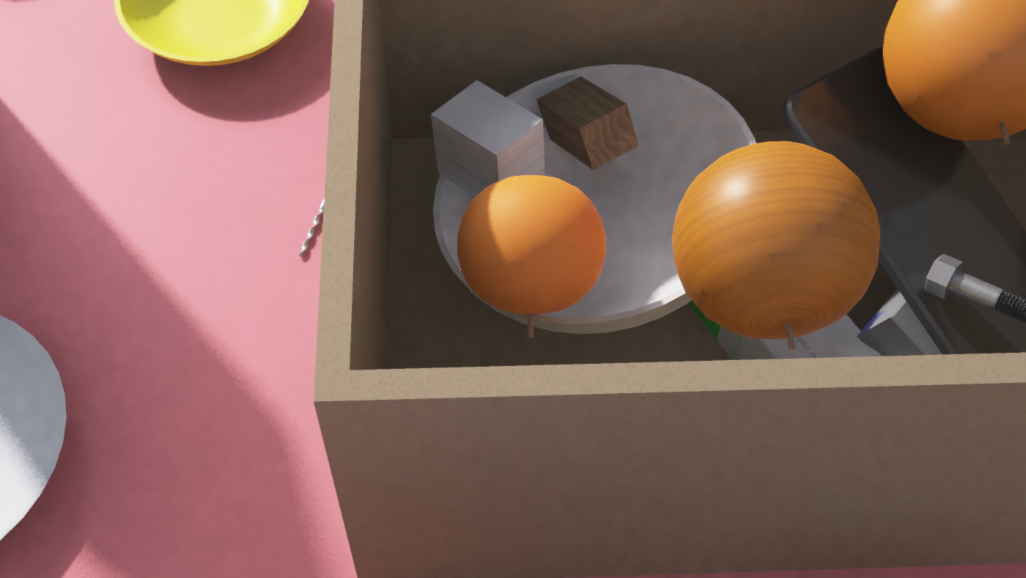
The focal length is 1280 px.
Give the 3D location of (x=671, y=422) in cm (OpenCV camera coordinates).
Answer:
(5.4, 4.6, 43.9)

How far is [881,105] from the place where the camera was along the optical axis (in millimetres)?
589

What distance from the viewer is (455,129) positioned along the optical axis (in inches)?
22.47

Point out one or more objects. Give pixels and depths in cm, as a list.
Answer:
- phone (919,202): 57.7 cm

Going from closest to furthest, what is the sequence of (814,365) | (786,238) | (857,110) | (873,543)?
(814,365), (786,238), (873,543), (857,110)

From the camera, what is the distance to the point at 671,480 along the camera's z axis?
479 millimetres

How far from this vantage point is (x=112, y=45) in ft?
2.40

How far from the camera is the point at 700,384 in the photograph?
1.384 ft

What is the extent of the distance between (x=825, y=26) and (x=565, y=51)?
129 mm

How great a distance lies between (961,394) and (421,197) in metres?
0.32

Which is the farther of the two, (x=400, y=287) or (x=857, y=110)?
(x=400, y=287)

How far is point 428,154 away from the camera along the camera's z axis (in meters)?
0.69

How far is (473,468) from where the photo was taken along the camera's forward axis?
464 mm

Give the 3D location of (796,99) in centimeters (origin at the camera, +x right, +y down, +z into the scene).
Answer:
(12.8, -8.5, 57.6)

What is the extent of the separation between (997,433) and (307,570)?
293 mm

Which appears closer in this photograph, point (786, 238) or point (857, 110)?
point (786, 238)

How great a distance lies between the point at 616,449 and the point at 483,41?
257mm

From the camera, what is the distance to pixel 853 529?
1.729 feet
